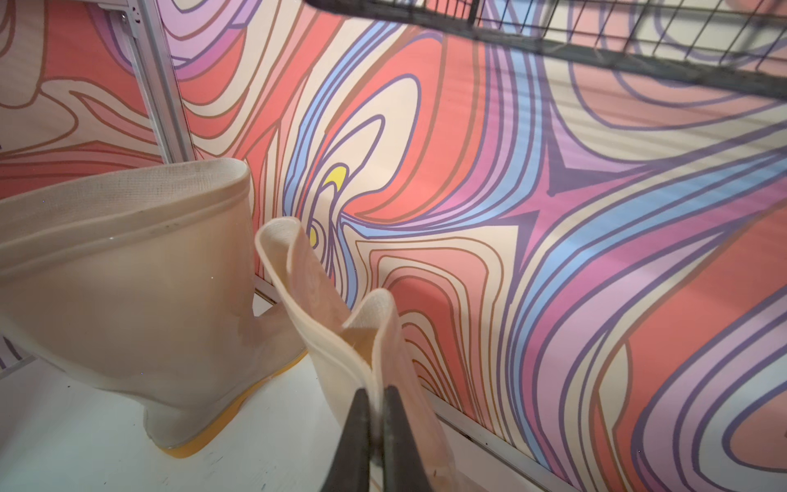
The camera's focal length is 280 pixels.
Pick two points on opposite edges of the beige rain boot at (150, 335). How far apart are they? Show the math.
Physical span ≈ 27.0 cm
Edges: (100, 175), (188, 455)
Apparent span = √((188 − 100)² + (455 − 175)²) = 294 px
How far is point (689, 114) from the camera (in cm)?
17.4
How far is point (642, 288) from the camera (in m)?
0.224
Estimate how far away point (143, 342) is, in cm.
20.3
